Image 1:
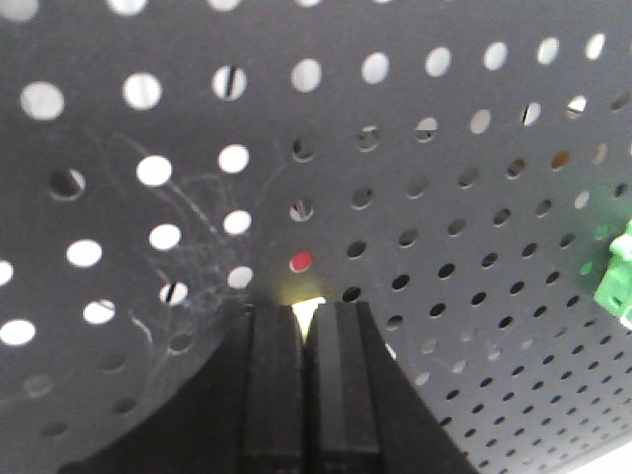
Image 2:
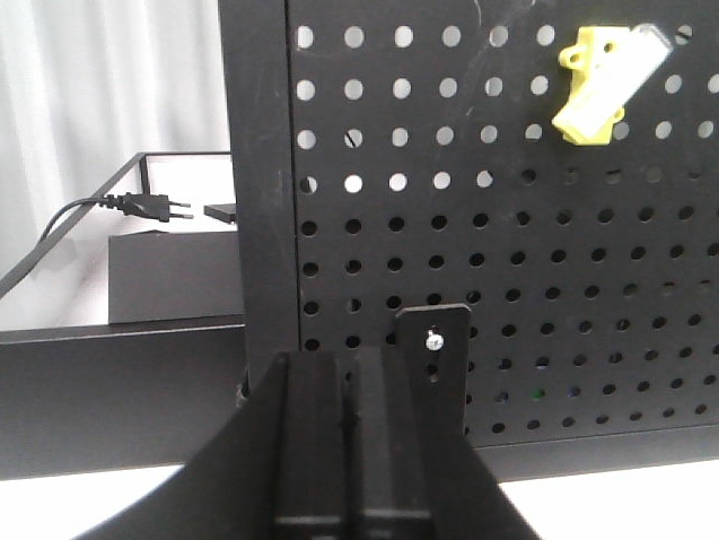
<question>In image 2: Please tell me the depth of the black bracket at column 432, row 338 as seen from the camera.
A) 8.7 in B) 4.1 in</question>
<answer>A</answer>
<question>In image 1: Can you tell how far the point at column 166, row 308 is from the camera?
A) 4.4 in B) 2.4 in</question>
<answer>A</answer>
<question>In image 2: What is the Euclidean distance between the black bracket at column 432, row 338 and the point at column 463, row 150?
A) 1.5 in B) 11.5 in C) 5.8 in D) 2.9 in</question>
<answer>D</answer>
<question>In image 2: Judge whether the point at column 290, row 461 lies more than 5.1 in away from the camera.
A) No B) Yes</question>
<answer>A</answer>
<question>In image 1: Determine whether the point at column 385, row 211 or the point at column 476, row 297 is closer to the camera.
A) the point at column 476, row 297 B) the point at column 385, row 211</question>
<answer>B</answer>
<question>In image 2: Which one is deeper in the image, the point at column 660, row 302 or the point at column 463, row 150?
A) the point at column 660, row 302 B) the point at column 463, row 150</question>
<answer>A</answer>
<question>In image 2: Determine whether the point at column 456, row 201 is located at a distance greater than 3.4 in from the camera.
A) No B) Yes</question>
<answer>B</answer>
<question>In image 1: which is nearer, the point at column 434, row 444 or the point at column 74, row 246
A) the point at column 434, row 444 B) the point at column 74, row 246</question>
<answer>A</answer>
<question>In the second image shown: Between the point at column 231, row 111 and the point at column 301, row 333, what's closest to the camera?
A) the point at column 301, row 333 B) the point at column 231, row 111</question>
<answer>B</answer>
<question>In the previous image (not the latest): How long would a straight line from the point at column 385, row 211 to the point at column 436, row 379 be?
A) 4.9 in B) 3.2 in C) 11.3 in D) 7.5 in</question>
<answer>B</answer>
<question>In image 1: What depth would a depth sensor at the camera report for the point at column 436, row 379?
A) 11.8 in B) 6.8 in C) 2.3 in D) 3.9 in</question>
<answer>B</answer>
